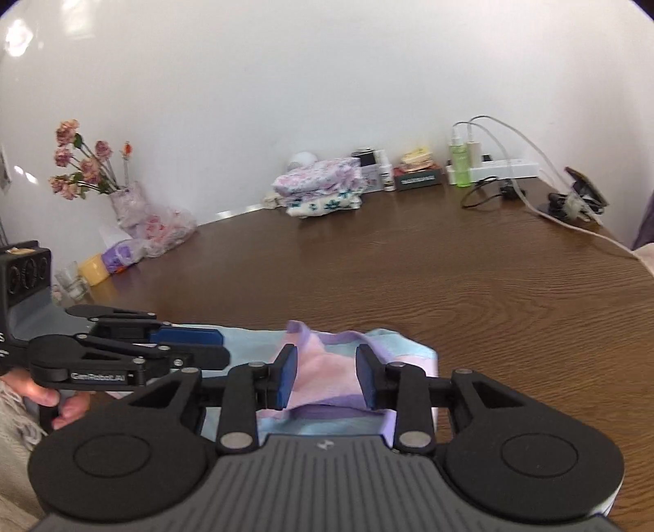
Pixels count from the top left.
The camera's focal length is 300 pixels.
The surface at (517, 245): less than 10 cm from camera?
No.
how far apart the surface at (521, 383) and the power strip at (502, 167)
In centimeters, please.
Straight line: 53.2 cm.
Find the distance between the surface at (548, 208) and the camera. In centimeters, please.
It's roughly 38.0 cm from the lens.
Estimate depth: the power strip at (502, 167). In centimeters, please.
Looks like 54.6 cm.
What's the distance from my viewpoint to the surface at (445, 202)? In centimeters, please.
52.6 cm from the camera.
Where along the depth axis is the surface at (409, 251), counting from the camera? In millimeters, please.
Its depth is about 404 mm.
